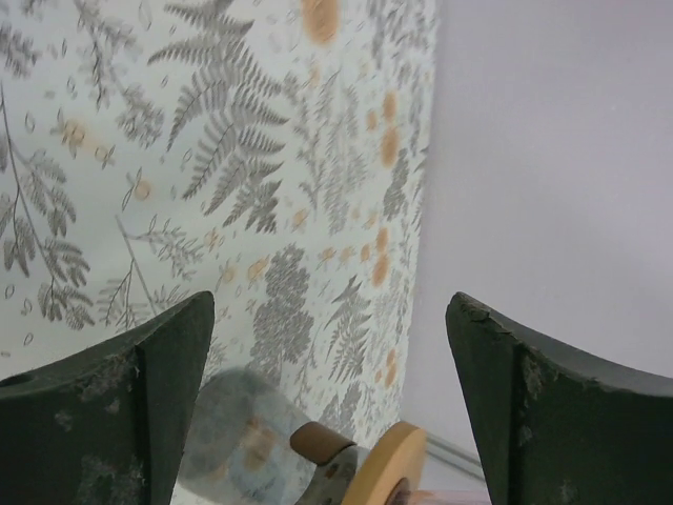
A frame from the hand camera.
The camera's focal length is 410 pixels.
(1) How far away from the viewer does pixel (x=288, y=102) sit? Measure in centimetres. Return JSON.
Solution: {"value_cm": 29.2}
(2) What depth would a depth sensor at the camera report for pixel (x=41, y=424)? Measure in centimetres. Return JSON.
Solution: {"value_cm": 6.2}
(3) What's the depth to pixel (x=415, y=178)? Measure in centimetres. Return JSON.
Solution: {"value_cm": 52.3}
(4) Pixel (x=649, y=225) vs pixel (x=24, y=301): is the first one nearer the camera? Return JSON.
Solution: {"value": false}
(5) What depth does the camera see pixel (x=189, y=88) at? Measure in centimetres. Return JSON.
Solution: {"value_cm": 22.2}
